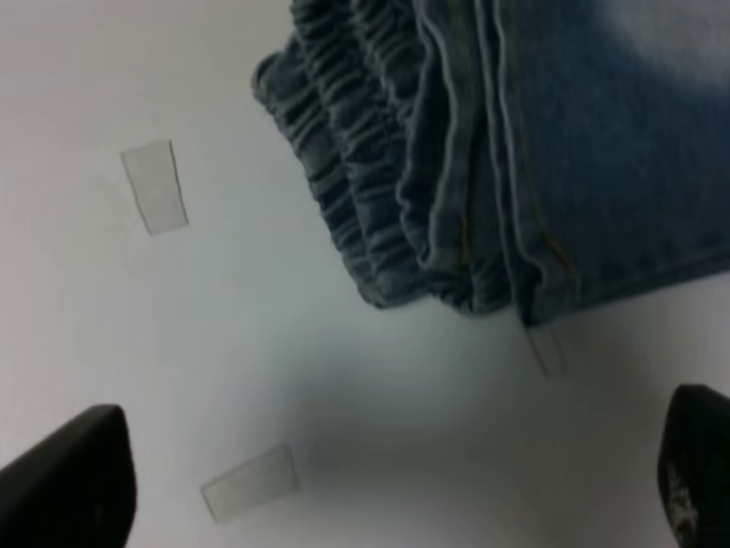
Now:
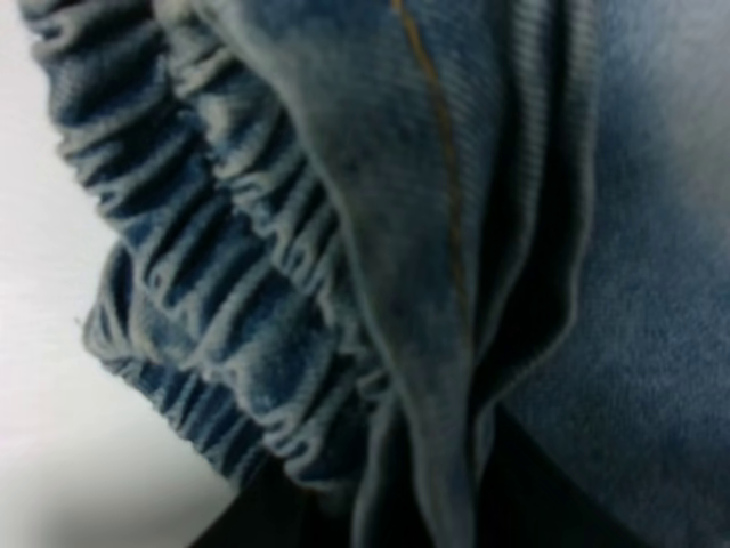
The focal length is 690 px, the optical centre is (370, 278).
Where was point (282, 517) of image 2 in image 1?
on the gripper
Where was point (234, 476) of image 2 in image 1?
on the gripper
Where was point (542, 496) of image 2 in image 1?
on the gripper
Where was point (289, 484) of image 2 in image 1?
on the gripper
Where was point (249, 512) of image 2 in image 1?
on the gripper
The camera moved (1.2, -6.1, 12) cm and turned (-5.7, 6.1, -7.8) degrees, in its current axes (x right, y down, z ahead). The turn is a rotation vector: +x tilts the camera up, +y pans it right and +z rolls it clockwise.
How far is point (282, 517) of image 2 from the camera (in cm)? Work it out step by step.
Same point in image 1: it moves with the camera, so can't triangulate
Depth by eye ≈ 8.6 cm
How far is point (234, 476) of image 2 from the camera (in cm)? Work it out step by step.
Same point in image 1: it moves with the camera, so can't triangulate
Depth by eye ≈ 9.6 cm
